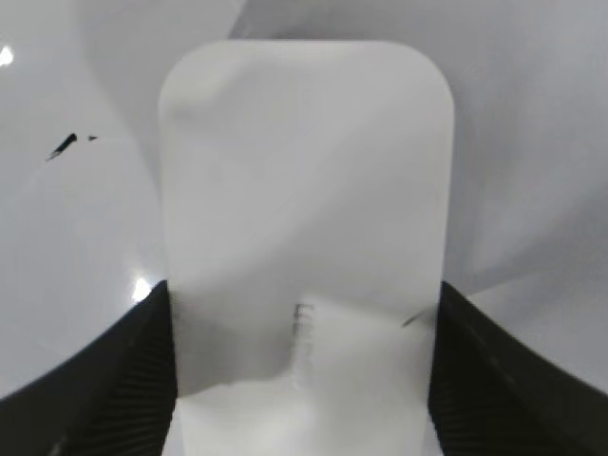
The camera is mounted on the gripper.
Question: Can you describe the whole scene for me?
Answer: A plain whitish-grey object with rounded corners fills the middle of the view, with a dark gripper finger reaching in from each lower corner. Behind it is a glossy, pale grey surface with a couple of bright glints and small black marks on the left. The picture is rather blurry and almost without colour.

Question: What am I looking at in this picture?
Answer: A close-up of a smooth, pale, rectangular object with rounded corners, with dark gripper fingers on either side and a shiny grey-white surface behind it.

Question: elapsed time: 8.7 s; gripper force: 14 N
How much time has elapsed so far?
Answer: 8.7 s

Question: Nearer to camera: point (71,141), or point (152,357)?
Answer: The nearer one is point (152,357).

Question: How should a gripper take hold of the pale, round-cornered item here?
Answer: Gently, by its two long sides.

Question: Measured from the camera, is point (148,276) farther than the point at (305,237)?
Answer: Yes

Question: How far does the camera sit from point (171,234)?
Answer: Point (171,234) sits about 10.1 centimetres away.

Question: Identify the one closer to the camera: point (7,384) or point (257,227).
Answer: It's point (257,227).

